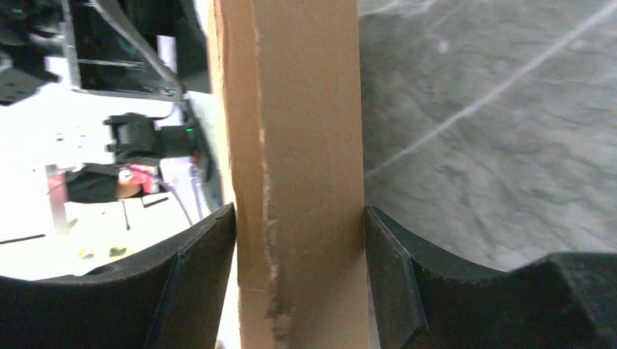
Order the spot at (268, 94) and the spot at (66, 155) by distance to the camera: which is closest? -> the spot at (268, 94)
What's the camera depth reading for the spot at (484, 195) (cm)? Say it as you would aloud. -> fifteen centimetres
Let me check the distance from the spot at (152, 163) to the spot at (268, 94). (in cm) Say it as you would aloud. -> fifty-three centimetres
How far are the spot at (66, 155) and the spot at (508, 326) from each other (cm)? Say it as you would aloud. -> sixty-two centimetres
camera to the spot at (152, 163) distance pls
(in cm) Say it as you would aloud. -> fifty-seven centimetres
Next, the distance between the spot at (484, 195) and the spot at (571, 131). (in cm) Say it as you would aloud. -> four centimetres
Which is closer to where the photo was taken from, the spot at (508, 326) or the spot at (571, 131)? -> the spot at (508, 326)
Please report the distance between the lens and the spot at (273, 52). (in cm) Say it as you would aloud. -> twelve centimetres
